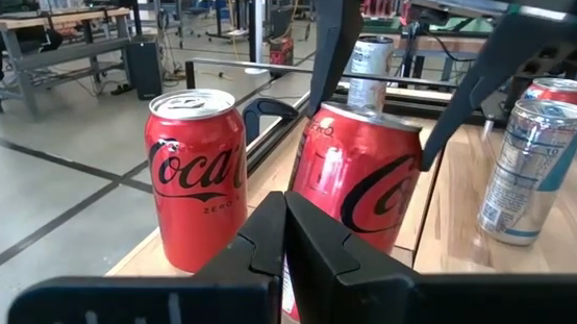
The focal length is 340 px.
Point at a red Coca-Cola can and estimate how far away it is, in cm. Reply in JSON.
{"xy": [195, 134], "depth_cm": 19.4}
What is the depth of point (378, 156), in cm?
15.6
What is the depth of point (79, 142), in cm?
260.4
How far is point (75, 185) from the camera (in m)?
2.048
